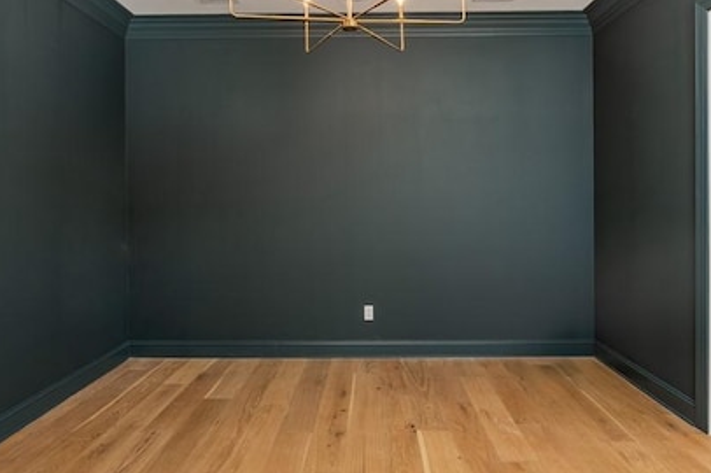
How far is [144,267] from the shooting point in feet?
14.6

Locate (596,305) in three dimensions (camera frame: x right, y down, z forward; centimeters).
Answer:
(193, 54, 439)

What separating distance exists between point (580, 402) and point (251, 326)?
2.48 m

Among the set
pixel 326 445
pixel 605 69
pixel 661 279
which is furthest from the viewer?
pixel 605 69

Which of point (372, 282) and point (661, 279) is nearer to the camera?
point (661, 279)

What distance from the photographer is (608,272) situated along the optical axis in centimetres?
415

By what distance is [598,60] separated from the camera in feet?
13.8

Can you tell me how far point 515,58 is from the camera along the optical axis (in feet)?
14.2

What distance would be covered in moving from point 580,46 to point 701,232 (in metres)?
2.05

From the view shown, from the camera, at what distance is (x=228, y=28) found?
431cm

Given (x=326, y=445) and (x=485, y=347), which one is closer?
(x=326, y=445)

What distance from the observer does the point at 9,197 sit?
2.96m

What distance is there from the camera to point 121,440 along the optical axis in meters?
2.94

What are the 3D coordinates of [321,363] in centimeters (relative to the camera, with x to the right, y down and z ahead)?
(-26, 98, 430)

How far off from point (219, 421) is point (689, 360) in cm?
267

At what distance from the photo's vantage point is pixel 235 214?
4.42 metres

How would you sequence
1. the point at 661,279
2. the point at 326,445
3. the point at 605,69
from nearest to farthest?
the point at 326,445
the point at 661,279
the point at 605,69

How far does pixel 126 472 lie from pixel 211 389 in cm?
114

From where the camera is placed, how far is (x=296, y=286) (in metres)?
4.45

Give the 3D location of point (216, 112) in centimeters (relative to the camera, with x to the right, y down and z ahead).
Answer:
(-113, -101, 438)

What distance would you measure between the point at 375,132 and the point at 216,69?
1.40 m

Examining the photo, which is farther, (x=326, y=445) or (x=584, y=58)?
(x=584, y=58)

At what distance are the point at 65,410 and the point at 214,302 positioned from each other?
53.1 inches
